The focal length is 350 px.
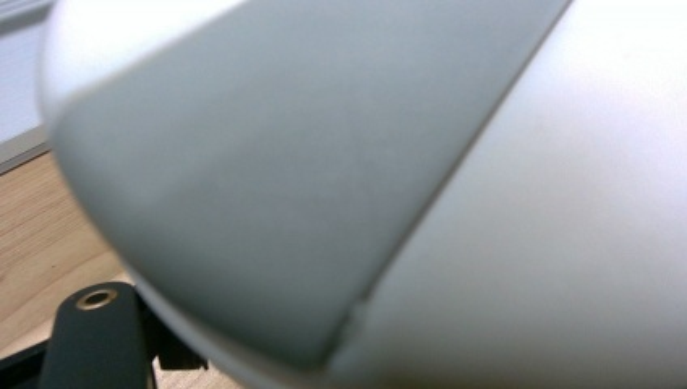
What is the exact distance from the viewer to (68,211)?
0.500 feet

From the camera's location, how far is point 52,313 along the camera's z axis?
129 mm

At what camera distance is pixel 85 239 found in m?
0.146

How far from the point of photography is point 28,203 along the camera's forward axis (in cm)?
15.4
